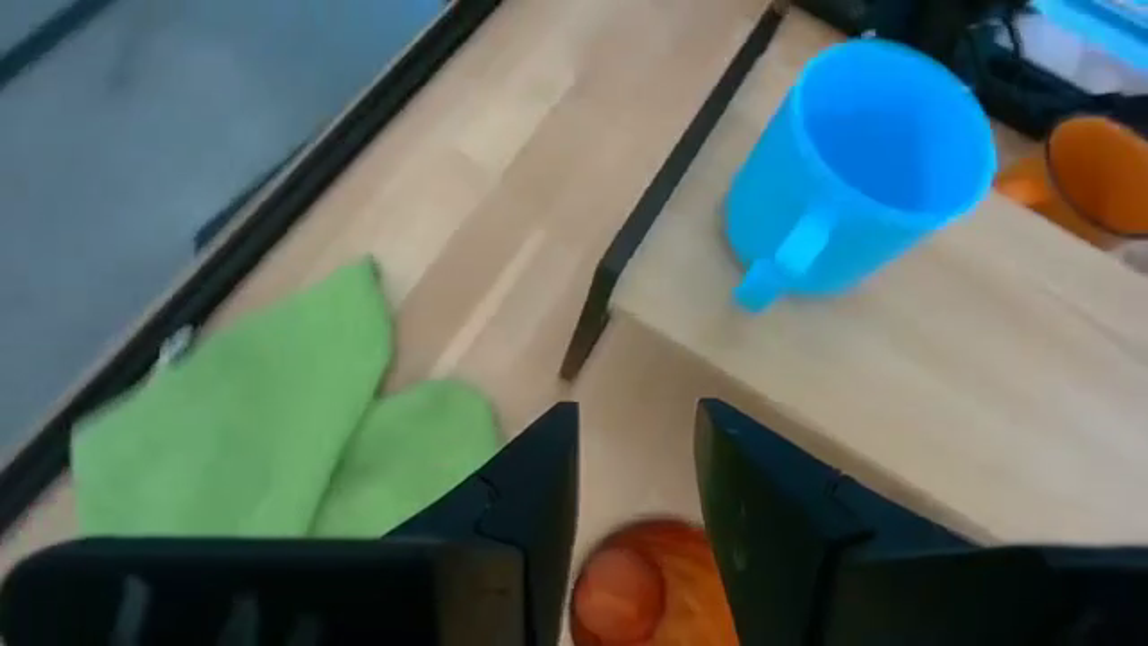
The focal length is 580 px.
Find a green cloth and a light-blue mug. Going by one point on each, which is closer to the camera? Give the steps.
Green cloth: pixel (269, 431), depth ≈ 36.4 cm
Light-blue mug: pixel (861, 162), depth ≈ 28.6 cm
Comparison: 28.6 < 36.4
Closer to the camera: light-blue mug
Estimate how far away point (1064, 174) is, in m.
0.50
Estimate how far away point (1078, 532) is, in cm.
28.8
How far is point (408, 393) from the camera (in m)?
0.39
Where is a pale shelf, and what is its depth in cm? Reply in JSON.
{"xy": [915, 375], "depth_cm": 30.4}
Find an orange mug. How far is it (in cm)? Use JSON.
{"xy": [1096, 171], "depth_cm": 49.1}
